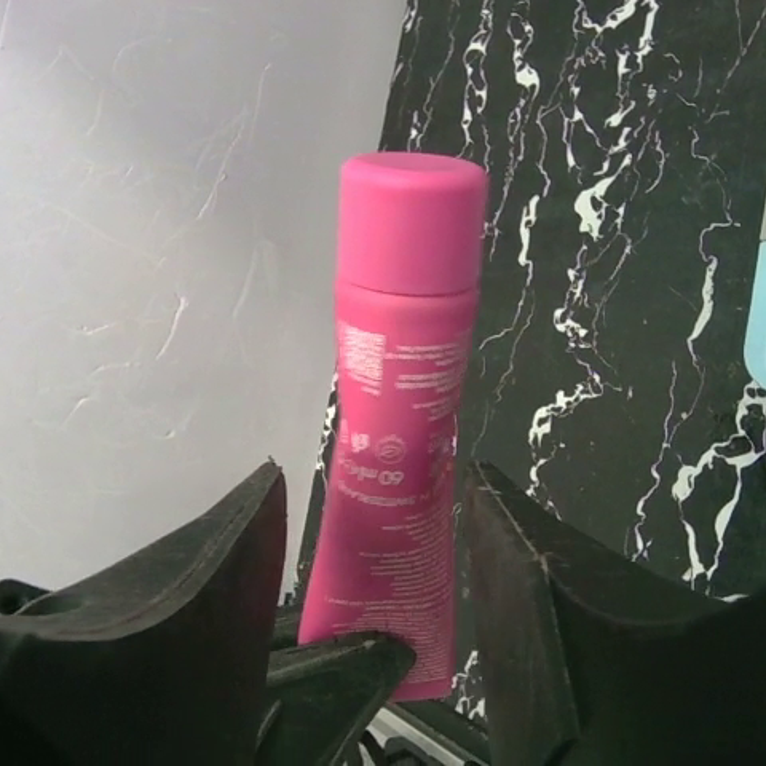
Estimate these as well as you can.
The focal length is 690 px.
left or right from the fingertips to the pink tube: right
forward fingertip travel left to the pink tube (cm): 2.3
